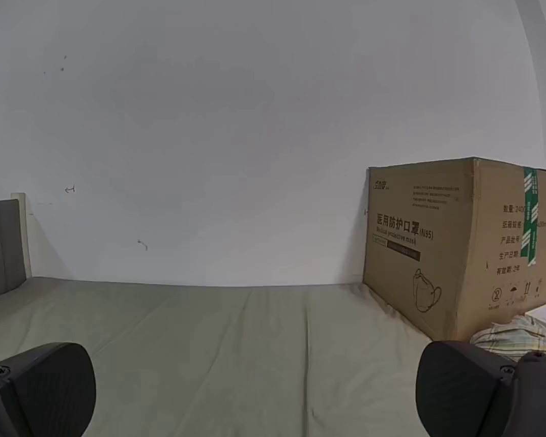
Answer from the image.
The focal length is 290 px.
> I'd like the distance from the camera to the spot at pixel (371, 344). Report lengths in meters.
0.691
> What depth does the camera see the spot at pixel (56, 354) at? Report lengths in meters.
0.061
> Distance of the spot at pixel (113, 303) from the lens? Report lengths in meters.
0.854
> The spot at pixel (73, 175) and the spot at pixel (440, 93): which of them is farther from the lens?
spot at pixel (440, 93)
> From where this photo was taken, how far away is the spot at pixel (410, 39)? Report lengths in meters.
1.109
